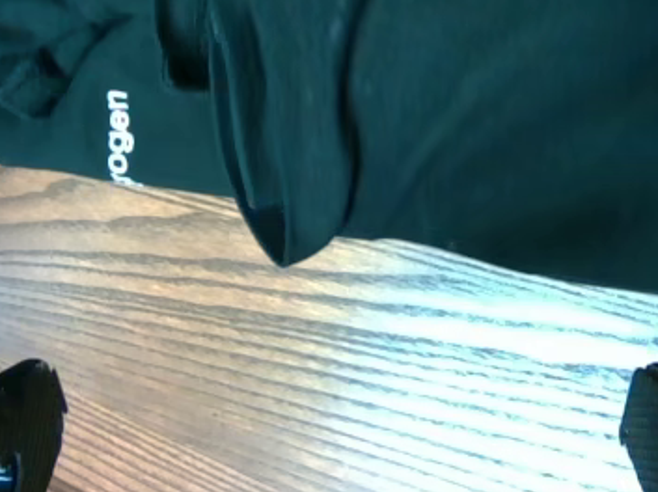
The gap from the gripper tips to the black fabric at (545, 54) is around 119 millimeters.
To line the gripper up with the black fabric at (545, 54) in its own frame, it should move 57 millimeters right and 30 millimeters up.
